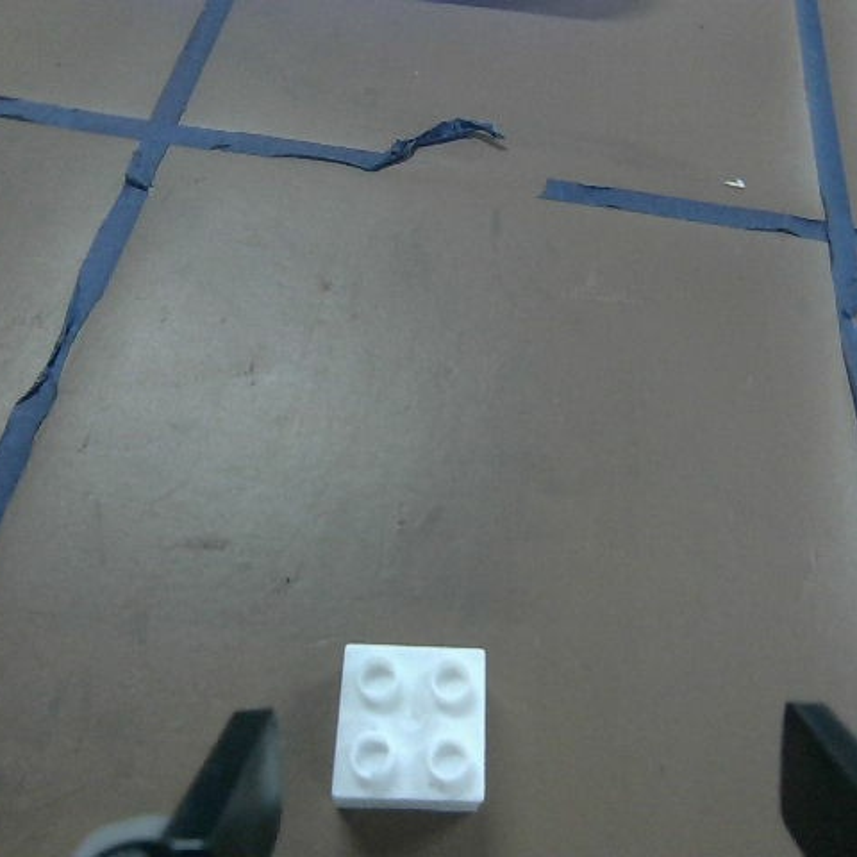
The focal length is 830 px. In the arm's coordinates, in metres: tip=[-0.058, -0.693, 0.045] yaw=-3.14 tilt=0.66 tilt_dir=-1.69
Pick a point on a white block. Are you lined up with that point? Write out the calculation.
White block: pixel (411, 715)
Where the gripper would land if lowered vertically: (503, 769)
Error right in the picture ≈ -0.022 m
Error up in the picture ≈ 0.007 m
Picture right, in the arm's axes = (cos(yaw), sin(yaw)) = (cos(-3.14), sin(-3.14)) = (-1.000, -0.002)
Picture up, in the arm's axes = (-sin(yaw), cos(yaw)) = (0.002, -1.000)
Move = error right × picture right + error up × picture up = -0.022 × (-1.000, -0.002) + 0.007 × (0.002, -1.000) = (0.022, -0.007) m
Goal = tip + move = (-0.058, -0.693) + (0.022, -0.007) = (-0.036, -0.700) m
Distance to move = √(0.022² + (-0.007)²) = 0.023 m
Lined up (within 0.02 m)? 0.023 ≥ 0.02, so no
